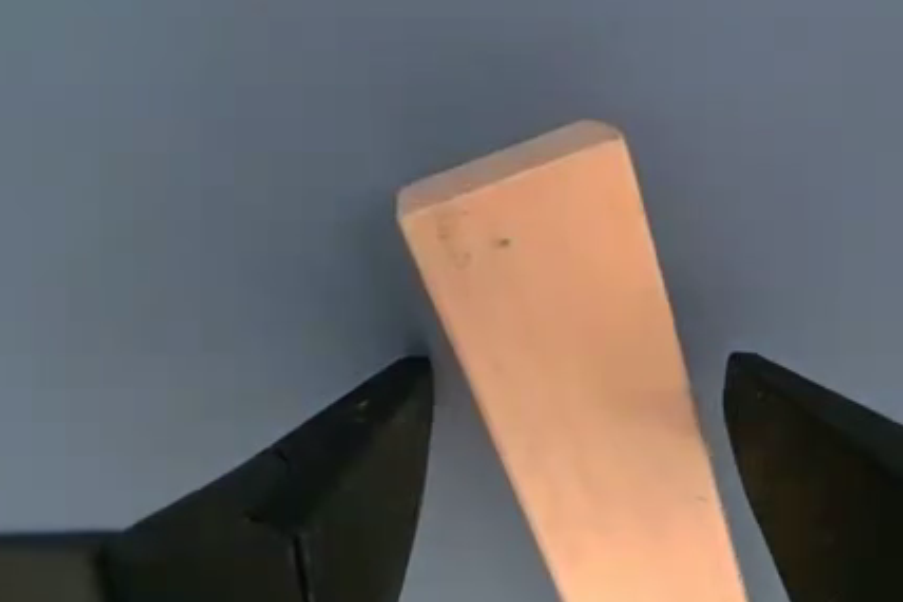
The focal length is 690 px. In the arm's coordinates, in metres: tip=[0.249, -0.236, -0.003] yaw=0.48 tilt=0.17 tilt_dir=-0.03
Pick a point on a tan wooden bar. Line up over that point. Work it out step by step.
Tan wooden bar: pixel (555, 379)
Where the gripper would land: (573, 388)
Offset right in the picture ≈ -0.008 m
Offset up in the picture ≈ 0.015 m
Picture right, in the arm's axes = (cos(yaw), sin(yaw)) = (cos(0.48), sin(0.48)) = (0.887, 0.462)
Picture up, in the arm's axes = (-sin(yaw), cos(yaw)) = (-0.462, 0.887)
Move = offset right × picture right + offset up × picture up = -0.008 × (0.887, 0.462) + 0.015 × (-0.462, 0.887) = (-0.014, 0.010) m
New position = tip + move = (0.249, -0.236) + (-0.014, 0.010) = (0.235, -0.226) m
Distance to move = √((-0.014)² + 0.010²) = 0.017 m
Lined up before moving (within 0.02 m)? 0.017 < 0.02, so yes
